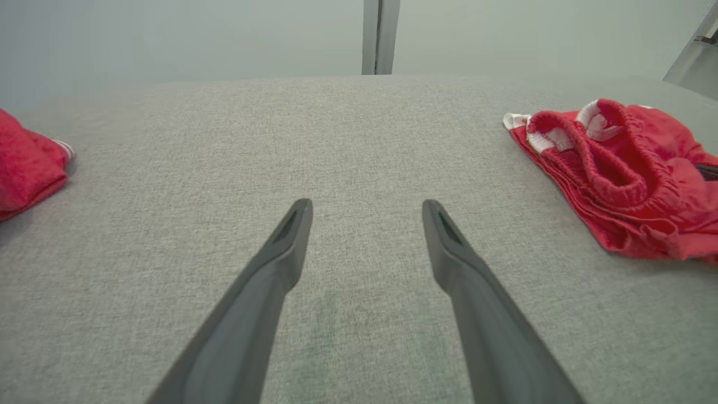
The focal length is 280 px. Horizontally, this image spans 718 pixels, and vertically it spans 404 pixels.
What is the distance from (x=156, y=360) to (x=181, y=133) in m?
0.187

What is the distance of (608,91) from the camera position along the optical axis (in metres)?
0.360

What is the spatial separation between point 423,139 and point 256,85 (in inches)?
8.44

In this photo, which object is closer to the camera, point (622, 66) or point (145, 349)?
point (145, 349)

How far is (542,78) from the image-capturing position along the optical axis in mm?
387

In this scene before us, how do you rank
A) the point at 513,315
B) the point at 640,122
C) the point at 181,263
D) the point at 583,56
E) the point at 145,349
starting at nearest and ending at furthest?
1. the point at 513,315
2. the point at 145,349
3. the point at 181,263
4. the point at 640,122
5. the point at 583,56

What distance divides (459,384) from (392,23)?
66.2 cm

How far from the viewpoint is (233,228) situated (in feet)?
0.546

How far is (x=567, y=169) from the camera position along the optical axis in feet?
0.637

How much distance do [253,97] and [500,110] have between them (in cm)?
26.5

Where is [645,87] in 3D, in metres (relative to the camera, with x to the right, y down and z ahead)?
(0.451, -0.167, 0.405)

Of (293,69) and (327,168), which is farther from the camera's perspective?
(293,69)

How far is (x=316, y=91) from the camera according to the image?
1.030 ft

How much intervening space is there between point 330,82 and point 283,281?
0.305m

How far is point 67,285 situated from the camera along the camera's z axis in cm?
13.7

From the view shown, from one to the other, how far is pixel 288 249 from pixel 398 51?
66.8cm

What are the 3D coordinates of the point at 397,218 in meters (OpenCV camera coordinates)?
(0.025, 0.016, 0.177)

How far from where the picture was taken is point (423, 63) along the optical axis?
2.179 feet

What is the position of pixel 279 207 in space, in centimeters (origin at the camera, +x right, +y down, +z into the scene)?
(-5.2, 1.0, 17.9)

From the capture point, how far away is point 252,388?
6.1 centimetres

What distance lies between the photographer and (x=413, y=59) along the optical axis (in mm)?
656

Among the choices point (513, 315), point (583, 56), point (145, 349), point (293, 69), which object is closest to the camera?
point (513, 315)
